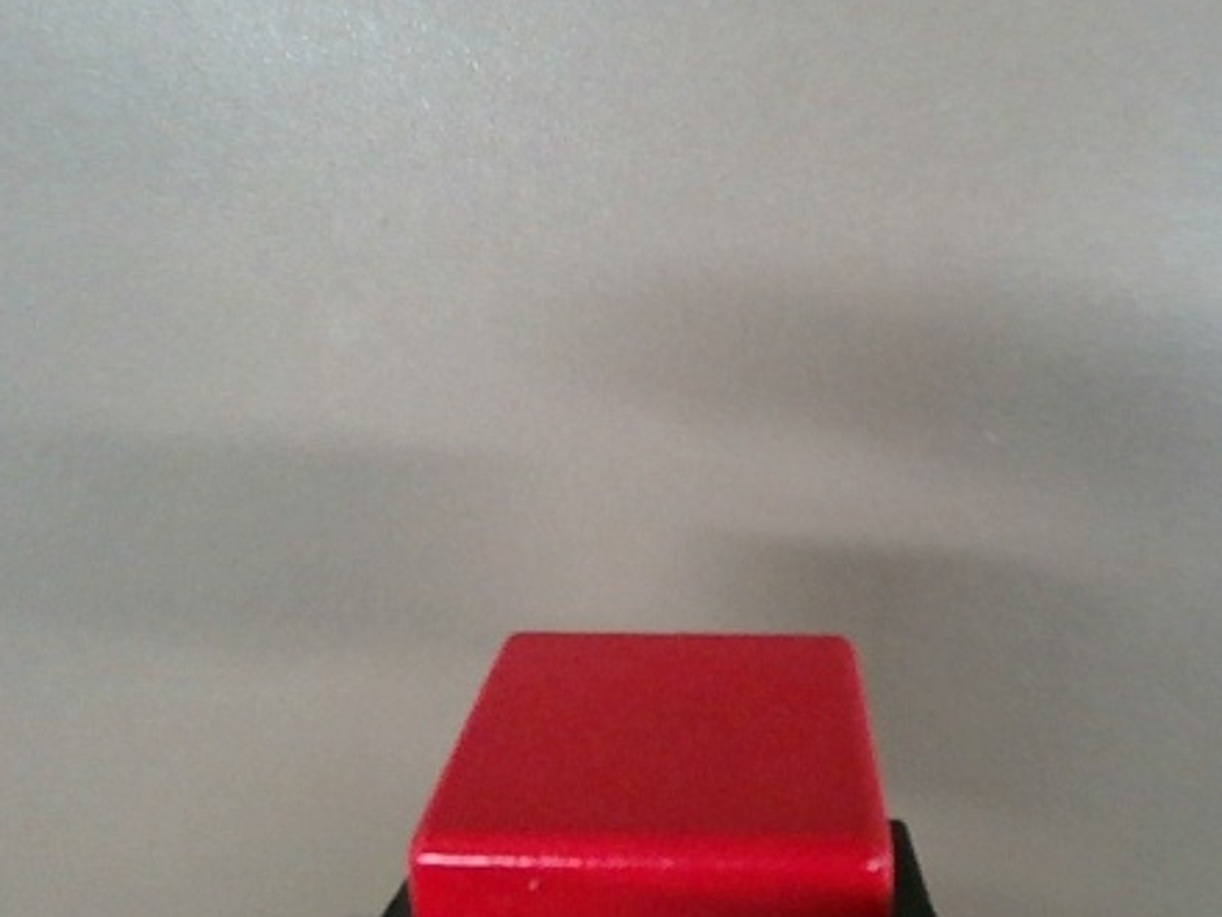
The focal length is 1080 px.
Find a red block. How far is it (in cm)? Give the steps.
Position in the image: (656, 860)
Opposite edges: (412, 898), (890, 898)
Span in pixels = 890 - 412 = 478 px
Real span: about 5.1 cm
Depth = focal length * real span / span in pixels = 1080 * 5.1 / 478 = 11.5 cm
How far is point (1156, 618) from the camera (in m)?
0.272
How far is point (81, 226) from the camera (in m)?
0.239
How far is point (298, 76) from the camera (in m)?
0.231
